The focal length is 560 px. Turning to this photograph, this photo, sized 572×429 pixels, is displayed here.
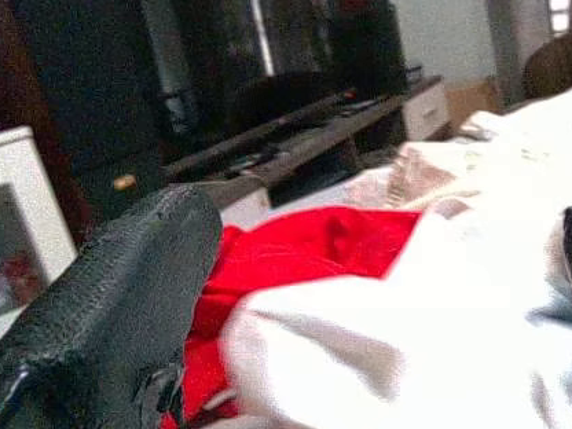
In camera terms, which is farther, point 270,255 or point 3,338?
point 270,255

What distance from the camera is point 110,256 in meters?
0.073

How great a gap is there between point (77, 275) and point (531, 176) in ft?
1.464

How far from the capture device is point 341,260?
1.274 ft

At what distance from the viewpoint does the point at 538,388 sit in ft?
0.738

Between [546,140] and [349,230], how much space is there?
0.270m

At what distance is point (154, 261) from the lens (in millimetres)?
77

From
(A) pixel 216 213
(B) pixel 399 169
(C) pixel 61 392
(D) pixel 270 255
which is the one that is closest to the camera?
(C) pixel 61 392

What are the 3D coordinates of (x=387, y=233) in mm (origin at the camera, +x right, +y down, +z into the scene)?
(72, 13, 390)

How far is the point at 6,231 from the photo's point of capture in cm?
104.8

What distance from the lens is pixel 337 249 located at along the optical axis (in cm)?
39.5

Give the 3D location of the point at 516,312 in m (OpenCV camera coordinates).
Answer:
(0.114, 0.049, 0.267)

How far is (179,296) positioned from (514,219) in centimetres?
33.1

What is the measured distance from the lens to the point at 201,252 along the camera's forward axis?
98 millimetres

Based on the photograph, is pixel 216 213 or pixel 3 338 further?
pixel 216 213

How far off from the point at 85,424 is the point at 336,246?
0.336m

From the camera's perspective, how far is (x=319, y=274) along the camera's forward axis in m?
0.348

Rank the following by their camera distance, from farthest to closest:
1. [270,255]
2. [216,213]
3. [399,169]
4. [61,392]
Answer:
[399,169], [270,255], [216,213], [61,392]

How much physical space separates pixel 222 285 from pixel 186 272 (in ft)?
0.852

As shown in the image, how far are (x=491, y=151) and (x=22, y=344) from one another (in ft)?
1.725

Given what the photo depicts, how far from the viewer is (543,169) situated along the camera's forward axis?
1.519ft

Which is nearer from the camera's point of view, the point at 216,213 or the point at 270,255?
the point at 216,213

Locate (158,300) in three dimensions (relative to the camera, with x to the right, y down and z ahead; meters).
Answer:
(-0.017, 0.012, 0.078)
